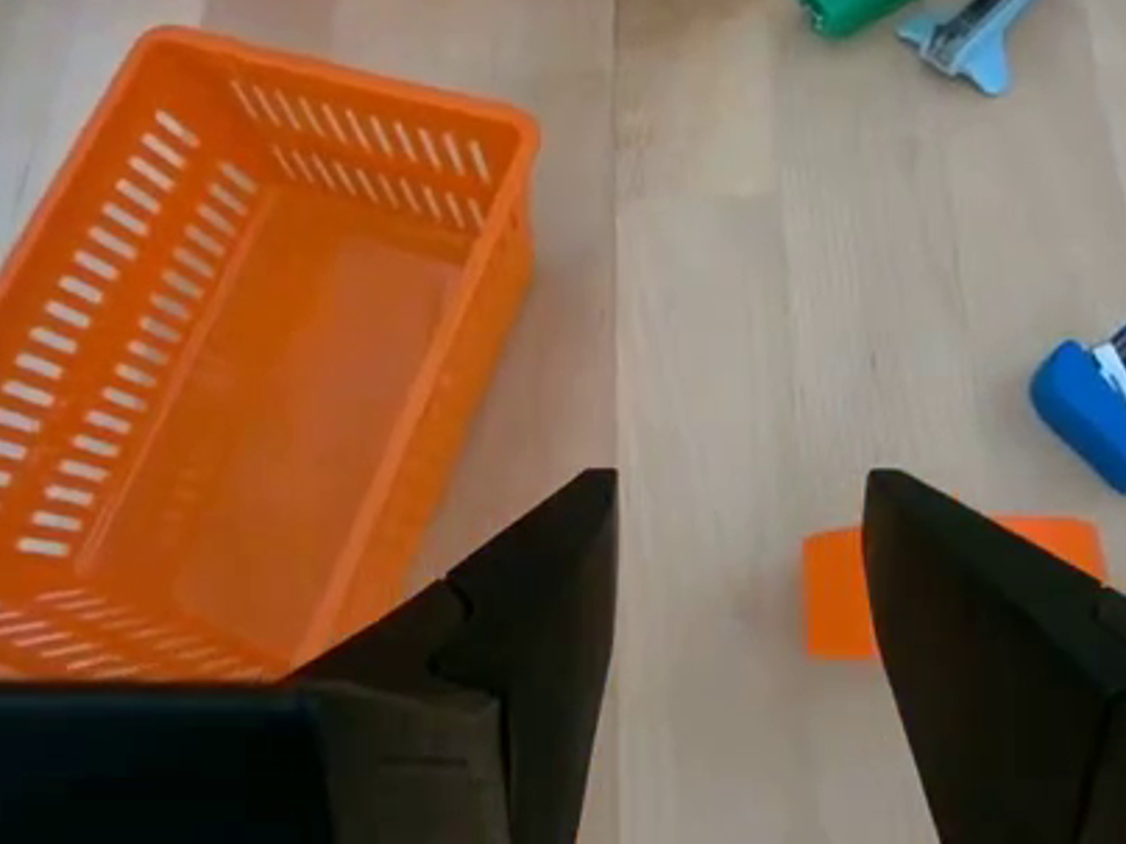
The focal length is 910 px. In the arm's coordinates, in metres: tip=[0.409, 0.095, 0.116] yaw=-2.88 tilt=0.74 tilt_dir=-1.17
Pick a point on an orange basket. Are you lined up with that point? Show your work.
Orange basket: at (154, 505)
Spot straight below the gripper: (760, 611)
Error right in the picture ≈ -0.164 m
Error up in the picture ≈ 0.028 m
Picture right, in the arm's axes = (cos(yaw), sin(yaw)) = (cos(-2.88), sin(-2.88)) = (-0.966, -0.259)
Picture up, in the arm's axes = (-sin(yaw), cos(yaw)) = (0.259, -0.966)
Move = error right * picture right + error up * picture up = -0.164 * (-0.966, -0.259) + 0.028 * (0.259, -0.966) = (0.166, 0.015) m
Goal = tip + move = (0.409, 0.095) + (0.166, 0.015) = (0.575, 0.110) m
Distance to move = sqrt(0.166^2 + 0.015^2) = 0.167 m
Lined up (within 0.02 m)? 0.167 >= 0.02, so no
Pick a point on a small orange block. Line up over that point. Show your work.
Small orange block: at (843, 630)
Spot straight below the gripper: (760, 611)
Error right in the picture ≈ 0.017 m
Error up in the picture ≈ -0.009 m
Picture right, in the arm's axes = (cos(yaw), sin(yaw)) = (cos(-2.88), sin(-2.88)) = (-0.966, -0.259)
Picture up, in the arm's axes = (-sin(yaw), cos(yaw)) = (0.259, -0.966)
Move = error right * picture right + error up * picture up = 0.017 * (-0.966, -0.259) + (-0.009) * (0.259, -0.966) = (-0.019, 0.004) m
Goal = tip + move = (0.409, 0.095) + (-0.019, 0.004) = (0.390, 0.099) m
Distance to move = sqrt((-0.019)^2 + 0.004^2) = 0.019 m
Lined up before moving (within 0.02 m)? 0.019 < 0.02, so yes
